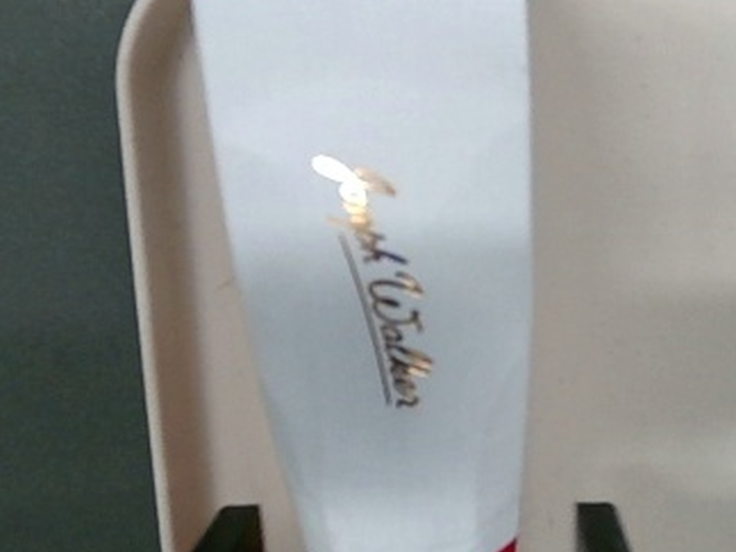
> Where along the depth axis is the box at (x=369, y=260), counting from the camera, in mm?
111
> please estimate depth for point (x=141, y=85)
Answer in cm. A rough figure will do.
19
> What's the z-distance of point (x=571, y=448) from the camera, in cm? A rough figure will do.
20
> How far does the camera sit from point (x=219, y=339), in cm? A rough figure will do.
20
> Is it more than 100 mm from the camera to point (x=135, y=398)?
Yes
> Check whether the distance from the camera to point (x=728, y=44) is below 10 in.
Yes
